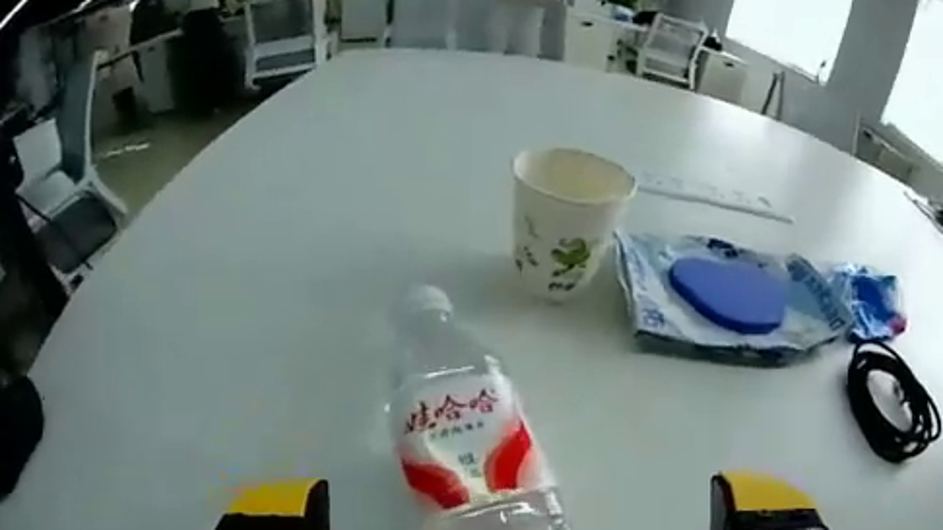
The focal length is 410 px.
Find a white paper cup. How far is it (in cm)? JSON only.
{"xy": [553, 259], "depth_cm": 23.0}
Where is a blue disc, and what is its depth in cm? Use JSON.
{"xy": [734, 296], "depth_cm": 27.5}
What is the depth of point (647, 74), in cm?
273.8
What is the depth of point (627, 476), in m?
0.182
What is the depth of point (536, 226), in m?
0.219
